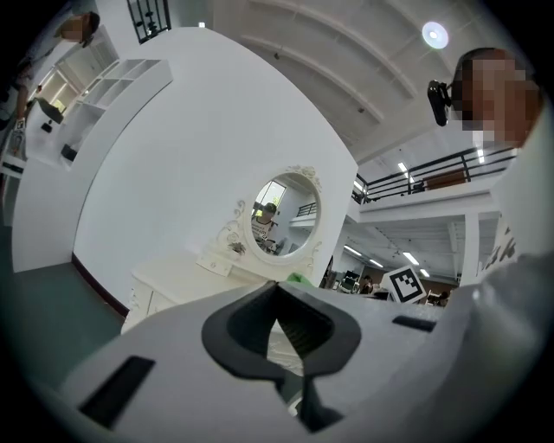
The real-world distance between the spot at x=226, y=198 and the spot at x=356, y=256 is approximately 619 cm.
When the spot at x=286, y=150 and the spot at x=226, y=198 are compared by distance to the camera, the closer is the spot at x=226, y=198.
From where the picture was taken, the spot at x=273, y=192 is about 86 cm away.
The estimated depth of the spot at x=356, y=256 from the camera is 526 cm.
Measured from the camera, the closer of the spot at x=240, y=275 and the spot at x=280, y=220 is the spot at x=240, y=275.
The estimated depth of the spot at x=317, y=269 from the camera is 89 cm.
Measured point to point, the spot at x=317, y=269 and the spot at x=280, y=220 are 45 cm apart.
